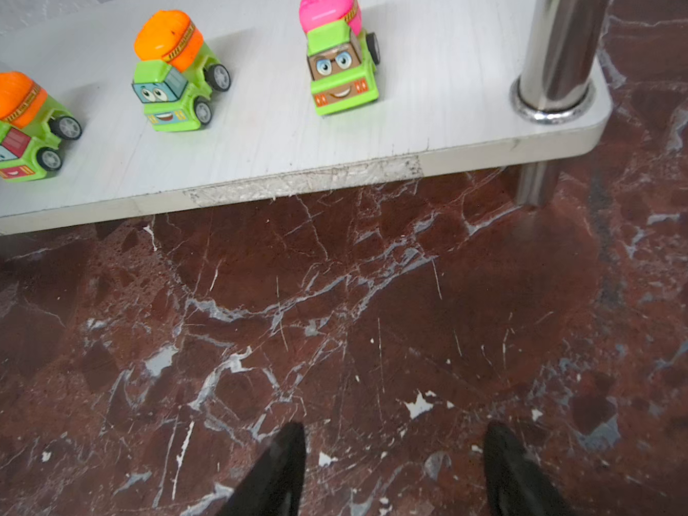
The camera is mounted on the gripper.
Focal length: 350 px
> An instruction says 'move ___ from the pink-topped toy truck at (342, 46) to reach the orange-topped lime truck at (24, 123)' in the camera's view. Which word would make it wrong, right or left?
right
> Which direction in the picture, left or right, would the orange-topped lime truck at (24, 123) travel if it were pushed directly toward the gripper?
right
